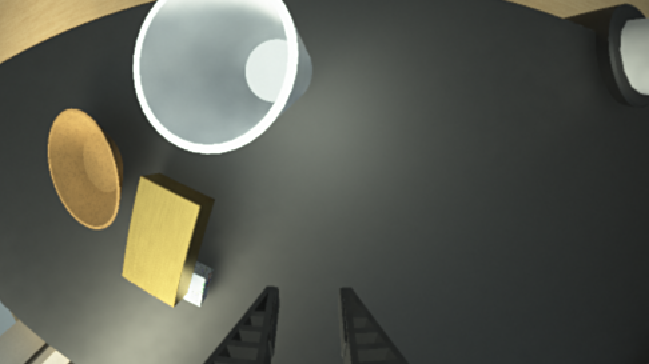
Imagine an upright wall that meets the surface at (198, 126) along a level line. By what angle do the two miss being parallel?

6 degrees

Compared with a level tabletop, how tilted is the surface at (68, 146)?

50 degrees

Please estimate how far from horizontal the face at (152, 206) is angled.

13 degrees

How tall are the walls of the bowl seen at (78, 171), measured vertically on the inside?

1.2 inches

